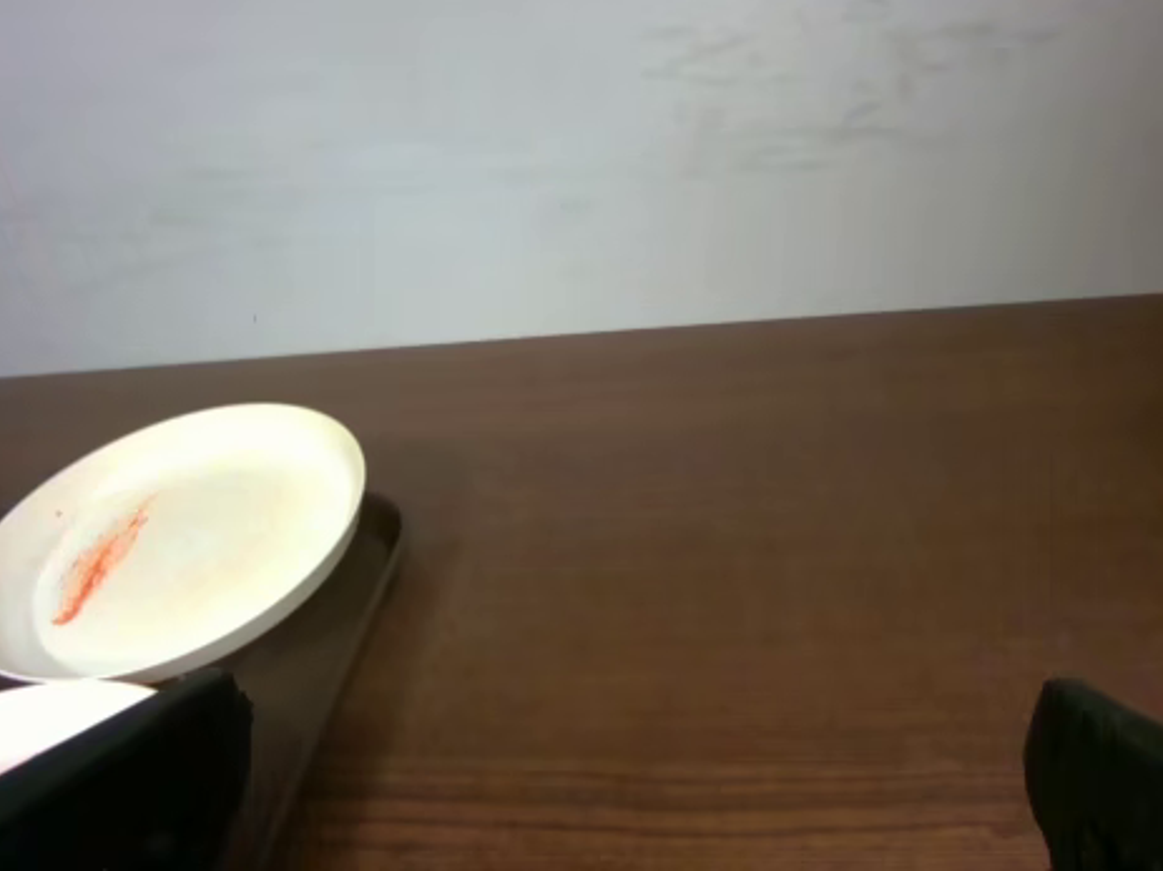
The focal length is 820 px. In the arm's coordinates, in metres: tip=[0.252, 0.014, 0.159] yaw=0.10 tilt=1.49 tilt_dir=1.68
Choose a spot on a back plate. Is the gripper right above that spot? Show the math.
Back plate: pixel (167, 543)
Spot straight below the gripper: below the picture
Gap right in the picture ≈ -0.260 m
Gap up in the picture ≈ 0.264 m
Picture right, in the arm's axes = (cos(yaw), sin(yaw)) = (cos(0.10), sin(0.10)) = (0.995, 0.100)
Picture up, in the arm's axes = (-sin(yaw), cos(yaw)) = (-0.100, 0.995)
Move = gap right × picture right + gap up × picture up = -0.260 × (0.995, 0.100) + 0.264 × (-0.100, 0.995) = (-0.285, 0.237) m
New position = tip + move = (0.252, 0.014) + (-0.285, 0.237) = (-0.033, 0.251) m
Distance to move = √((-0.285)² + 0.237²) = 0.371 m
Lined up (within 0.02 m)? 0.371 ≥ 0.02, so no
